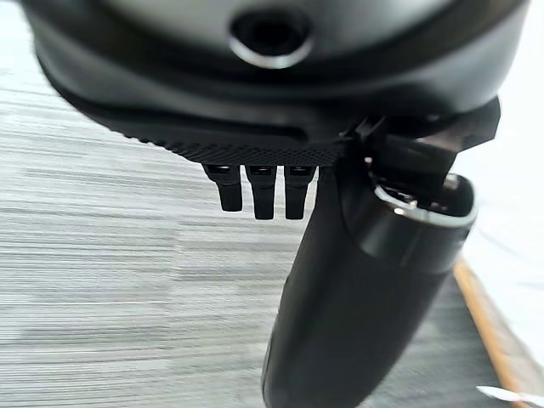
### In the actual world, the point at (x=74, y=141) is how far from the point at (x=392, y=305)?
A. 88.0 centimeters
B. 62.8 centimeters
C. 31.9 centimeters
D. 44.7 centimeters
A

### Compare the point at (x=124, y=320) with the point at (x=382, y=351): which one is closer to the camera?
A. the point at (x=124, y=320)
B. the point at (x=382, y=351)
B

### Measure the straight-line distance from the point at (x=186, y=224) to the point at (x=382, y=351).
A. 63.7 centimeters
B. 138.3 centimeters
A

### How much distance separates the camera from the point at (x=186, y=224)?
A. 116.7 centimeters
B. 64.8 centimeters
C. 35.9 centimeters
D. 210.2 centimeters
B

